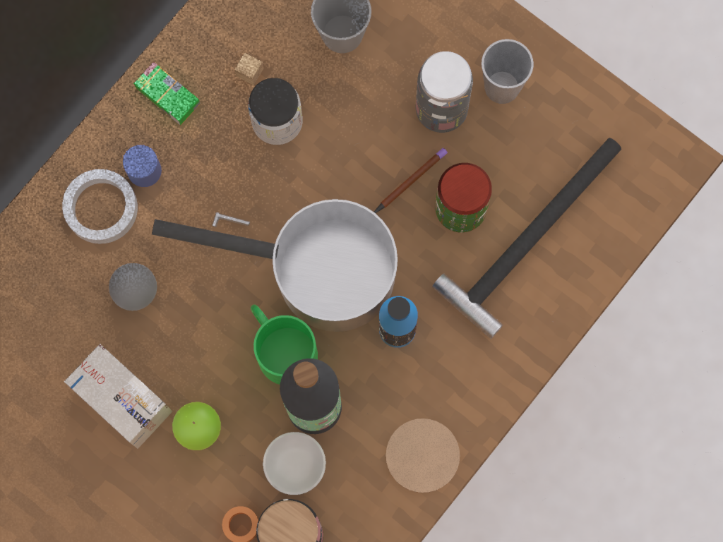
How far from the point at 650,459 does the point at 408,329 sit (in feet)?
2.987

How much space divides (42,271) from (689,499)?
1261 millimetres

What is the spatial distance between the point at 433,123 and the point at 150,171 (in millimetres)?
407

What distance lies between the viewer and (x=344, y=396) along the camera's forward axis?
2.319 m

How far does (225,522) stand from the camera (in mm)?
2264

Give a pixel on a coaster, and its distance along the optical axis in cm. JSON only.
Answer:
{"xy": [422, 455], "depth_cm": 229.6}

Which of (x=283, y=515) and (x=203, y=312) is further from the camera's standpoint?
(x=203, y=312)

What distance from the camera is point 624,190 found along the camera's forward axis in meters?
2.379

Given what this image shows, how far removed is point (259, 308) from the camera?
7.469 feet

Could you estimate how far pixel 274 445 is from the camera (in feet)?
7.493

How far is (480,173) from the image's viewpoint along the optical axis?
2273 millimetres

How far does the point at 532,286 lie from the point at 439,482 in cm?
30.7

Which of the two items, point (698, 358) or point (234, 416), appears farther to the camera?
point (698, 358)

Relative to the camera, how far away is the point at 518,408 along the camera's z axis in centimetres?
231.3

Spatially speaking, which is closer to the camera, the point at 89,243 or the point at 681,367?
the point at 89,243

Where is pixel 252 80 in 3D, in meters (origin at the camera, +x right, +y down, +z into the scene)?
(-0.157, -0.275, 2.394)

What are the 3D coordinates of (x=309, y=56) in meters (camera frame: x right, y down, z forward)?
(-0.076, -0.314, 2.427)

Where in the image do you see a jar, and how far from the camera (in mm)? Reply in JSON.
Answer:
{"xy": [275, 111], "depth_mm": 2308}

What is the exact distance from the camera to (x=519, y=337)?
7.660ft
